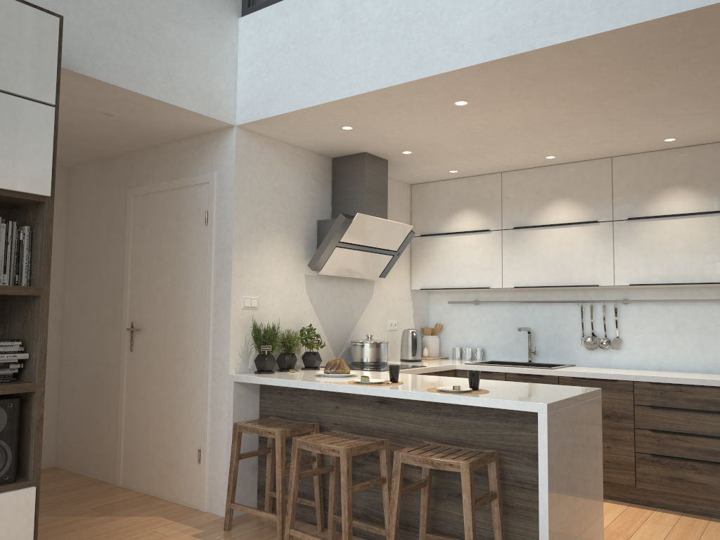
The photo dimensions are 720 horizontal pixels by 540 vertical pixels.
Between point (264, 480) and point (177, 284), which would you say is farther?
point (177, 284)

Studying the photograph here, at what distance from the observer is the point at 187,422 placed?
4.01 m

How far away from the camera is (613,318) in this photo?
479cm

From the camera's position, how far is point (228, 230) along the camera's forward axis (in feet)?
12.8

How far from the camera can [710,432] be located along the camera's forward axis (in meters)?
3.84

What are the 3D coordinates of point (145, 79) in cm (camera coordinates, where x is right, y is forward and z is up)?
(-117, 341, 104)

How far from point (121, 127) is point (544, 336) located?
11.6 ft

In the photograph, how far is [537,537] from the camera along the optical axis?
2837 millimetres

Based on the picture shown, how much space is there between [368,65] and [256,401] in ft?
7.00

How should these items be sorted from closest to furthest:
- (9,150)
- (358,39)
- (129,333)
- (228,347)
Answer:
(9,150) → (358,39) → (228,347) → (129,333)

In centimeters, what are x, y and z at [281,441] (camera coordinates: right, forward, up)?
(-42, 332, -91)

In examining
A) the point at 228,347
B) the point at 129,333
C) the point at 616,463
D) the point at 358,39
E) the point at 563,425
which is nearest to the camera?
the point at 563,425

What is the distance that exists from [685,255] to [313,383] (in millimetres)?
2695

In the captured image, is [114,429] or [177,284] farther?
[114,429]

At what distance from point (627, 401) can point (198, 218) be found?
3080 mm

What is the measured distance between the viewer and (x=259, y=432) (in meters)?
3.42

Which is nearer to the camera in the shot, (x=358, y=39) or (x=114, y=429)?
(x=358, y=39)

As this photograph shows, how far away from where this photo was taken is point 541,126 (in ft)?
12.7

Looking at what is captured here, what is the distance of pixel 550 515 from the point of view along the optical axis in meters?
2.62

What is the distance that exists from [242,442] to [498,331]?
8.18 feet

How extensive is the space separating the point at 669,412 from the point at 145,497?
3.45 m

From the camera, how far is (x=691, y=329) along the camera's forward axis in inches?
176

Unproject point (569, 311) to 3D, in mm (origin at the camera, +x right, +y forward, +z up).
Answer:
(1674, 4989, -329)
